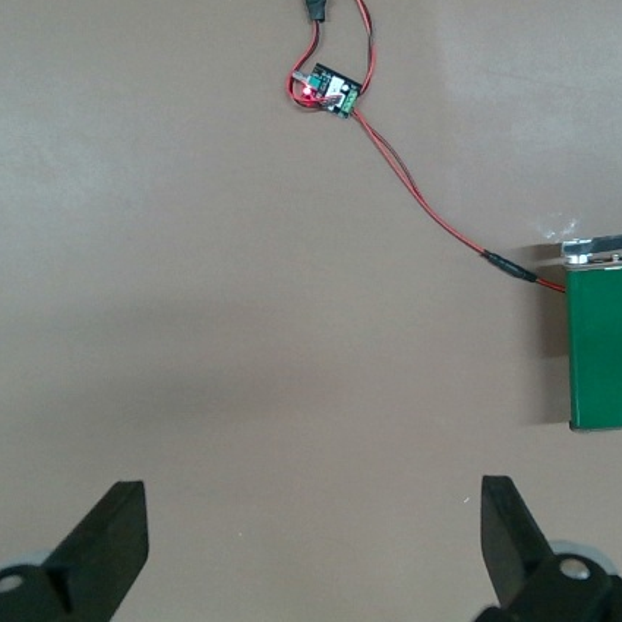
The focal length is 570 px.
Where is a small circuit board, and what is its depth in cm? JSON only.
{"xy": [337, 91], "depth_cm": 53.8}
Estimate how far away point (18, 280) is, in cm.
58.2
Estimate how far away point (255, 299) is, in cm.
58.1
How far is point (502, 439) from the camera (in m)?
0.598
